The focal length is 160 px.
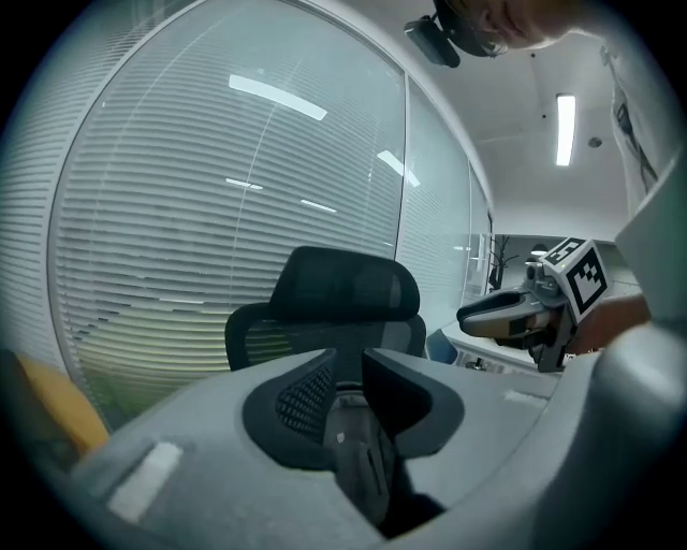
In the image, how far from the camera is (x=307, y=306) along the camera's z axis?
1.056 ft

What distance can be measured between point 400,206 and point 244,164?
22.54 inches

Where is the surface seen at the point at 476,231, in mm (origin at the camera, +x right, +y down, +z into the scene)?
(1382, -435, 1396)

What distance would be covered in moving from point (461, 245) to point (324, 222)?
1.178 metres

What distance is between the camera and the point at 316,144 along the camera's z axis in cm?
40.3

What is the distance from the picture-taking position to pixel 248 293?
363 mm

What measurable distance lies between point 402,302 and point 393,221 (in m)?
0.355

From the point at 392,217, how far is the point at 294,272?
477 mm

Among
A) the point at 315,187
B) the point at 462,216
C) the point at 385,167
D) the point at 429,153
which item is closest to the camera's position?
the point at 315,187

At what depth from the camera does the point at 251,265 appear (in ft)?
1.182

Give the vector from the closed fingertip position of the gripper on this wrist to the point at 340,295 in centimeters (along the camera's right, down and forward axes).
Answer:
(-1.5, -0.1, 25.6)

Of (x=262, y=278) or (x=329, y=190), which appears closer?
(x=262, y=278)

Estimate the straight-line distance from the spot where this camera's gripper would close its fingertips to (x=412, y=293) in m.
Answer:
0.335

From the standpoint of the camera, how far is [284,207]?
1.270 ft

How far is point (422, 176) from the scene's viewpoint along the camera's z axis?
0.706 metres

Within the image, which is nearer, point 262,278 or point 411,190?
point 262,278

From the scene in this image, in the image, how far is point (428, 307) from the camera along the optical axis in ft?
2.859

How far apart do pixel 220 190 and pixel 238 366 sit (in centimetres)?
39.1

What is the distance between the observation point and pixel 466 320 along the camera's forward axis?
178mm

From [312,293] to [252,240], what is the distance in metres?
0.199

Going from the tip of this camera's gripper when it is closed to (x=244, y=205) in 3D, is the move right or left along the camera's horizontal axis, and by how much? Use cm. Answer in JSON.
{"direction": "left", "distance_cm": 24.3}

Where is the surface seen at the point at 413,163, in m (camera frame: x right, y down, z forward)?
(0.334, -0.524, 0.656)

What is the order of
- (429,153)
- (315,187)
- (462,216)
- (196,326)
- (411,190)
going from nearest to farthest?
1. (196,326)
2. (315,187)
3. (411,190)
4. (429,153)
5. (462,216)

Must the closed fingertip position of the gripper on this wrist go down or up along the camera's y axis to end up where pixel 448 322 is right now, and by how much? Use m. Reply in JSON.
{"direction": "down", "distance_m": 0.338}

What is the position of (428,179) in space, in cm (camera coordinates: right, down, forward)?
(45.5, -50.0, 74.3)

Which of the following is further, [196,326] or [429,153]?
[429,153]

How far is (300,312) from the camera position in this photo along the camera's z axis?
1.035 ft
